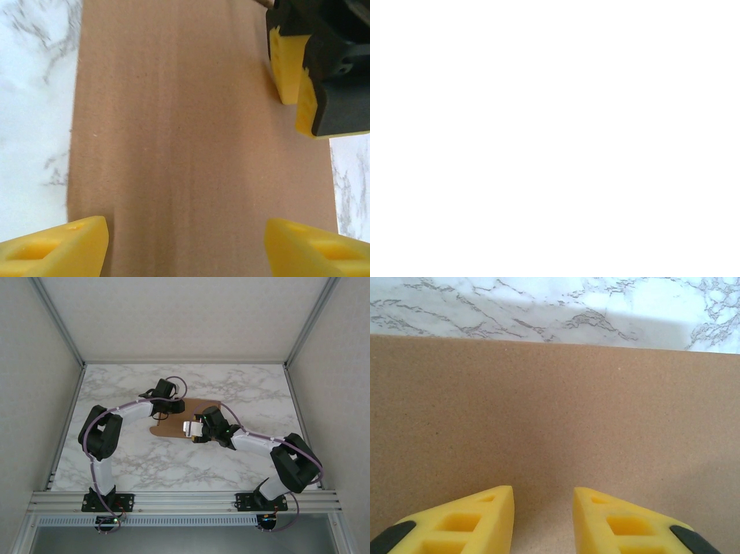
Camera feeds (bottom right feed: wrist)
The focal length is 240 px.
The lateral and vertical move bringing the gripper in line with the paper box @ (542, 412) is 0.0 inches left and 1.0 inches up.
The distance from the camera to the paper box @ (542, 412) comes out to 4.0 inches.
